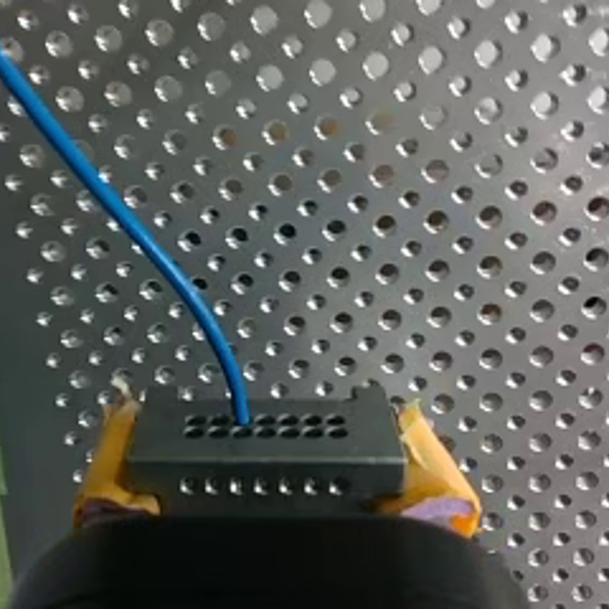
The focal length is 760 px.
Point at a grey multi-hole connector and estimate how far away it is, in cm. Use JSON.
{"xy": [310, 463], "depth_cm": 11.0}
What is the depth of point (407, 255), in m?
0.310
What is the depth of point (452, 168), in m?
0.296
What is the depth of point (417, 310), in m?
0.318
